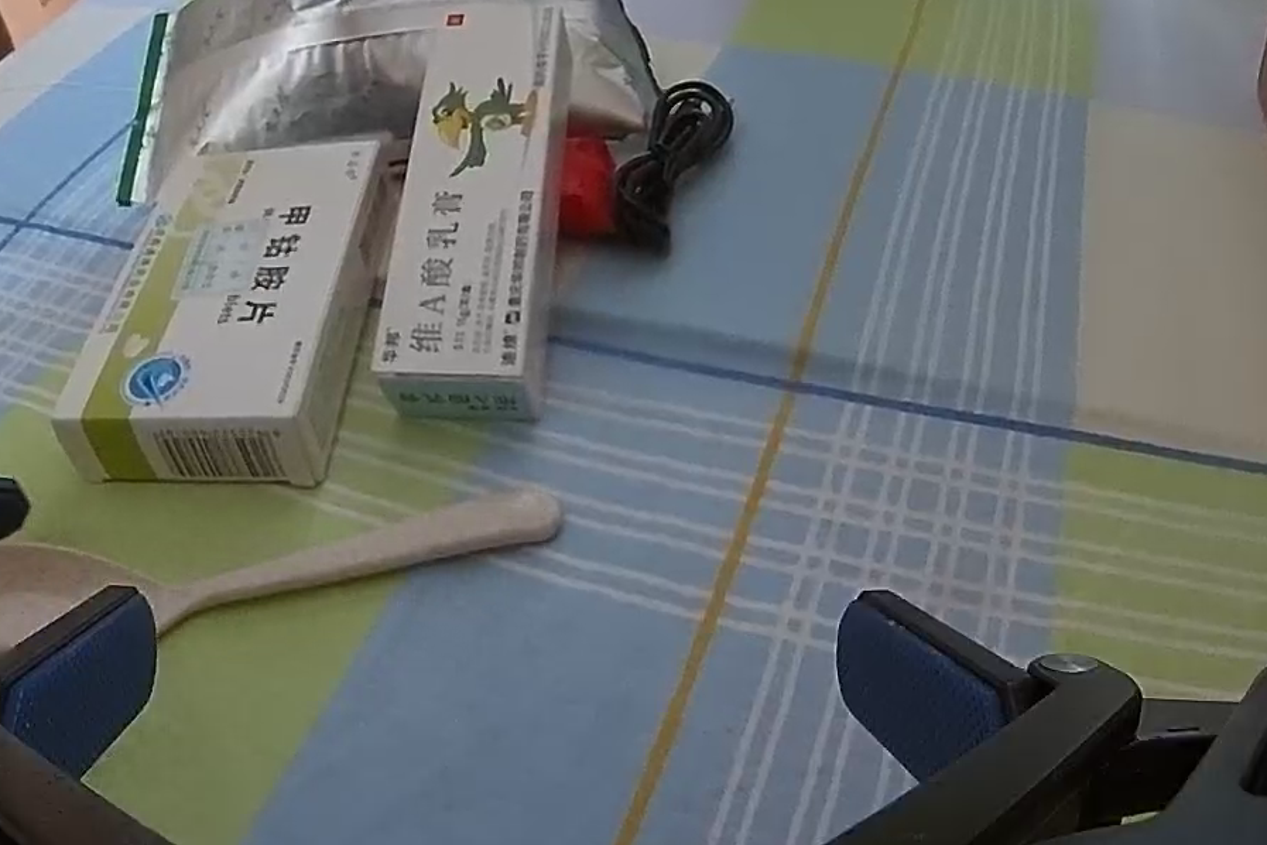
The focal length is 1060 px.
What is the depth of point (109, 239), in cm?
36.5
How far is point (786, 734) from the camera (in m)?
0.197
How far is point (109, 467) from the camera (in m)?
0.270
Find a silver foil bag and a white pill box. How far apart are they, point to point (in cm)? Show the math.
Silver foil bag: at (274, 58), depth ≈ 34.9 cm
White pill box: at (471, 256), depth ≈ 27.3 cm
Offset across the image ≈ 10.2 cm
Depth offset = 34.9 - 27.3 = 7.6 cm
Total distance = √(offset across the image² + depth offset²) = √(10.2² + 7.6²) = 12.7 cm
